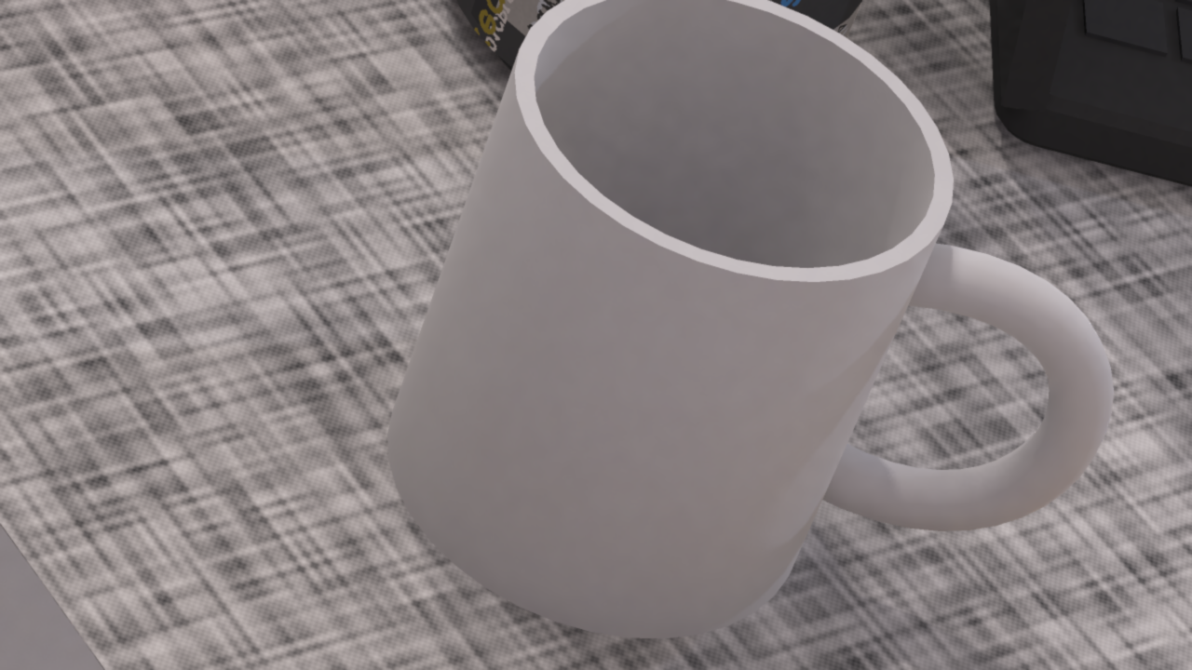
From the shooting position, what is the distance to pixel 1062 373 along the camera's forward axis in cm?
69.9

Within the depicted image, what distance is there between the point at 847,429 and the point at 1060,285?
11.7cm

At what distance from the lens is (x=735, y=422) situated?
682 millimetres

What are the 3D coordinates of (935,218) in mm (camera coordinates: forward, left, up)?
(686, -51, 18)

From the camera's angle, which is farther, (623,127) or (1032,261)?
(1032,261)

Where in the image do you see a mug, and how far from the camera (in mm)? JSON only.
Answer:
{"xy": [678, 368], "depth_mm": 674}

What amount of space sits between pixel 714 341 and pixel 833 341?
19mm

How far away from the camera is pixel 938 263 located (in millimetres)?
694

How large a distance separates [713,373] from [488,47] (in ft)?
0.509

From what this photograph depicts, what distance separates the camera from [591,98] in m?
0.719

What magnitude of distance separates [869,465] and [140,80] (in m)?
0.149

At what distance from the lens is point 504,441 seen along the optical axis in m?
0.695

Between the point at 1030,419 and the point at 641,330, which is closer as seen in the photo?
the point at 641,330

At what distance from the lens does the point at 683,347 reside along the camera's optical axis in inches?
26.45

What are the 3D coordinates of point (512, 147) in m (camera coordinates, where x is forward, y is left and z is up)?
(0.679, 0.012, 0.028)

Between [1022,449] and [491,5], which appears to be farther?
[491,5]

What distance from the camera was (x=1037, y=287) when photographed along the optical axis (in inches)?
27.37

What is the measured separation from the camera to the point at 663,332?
671 millimetres
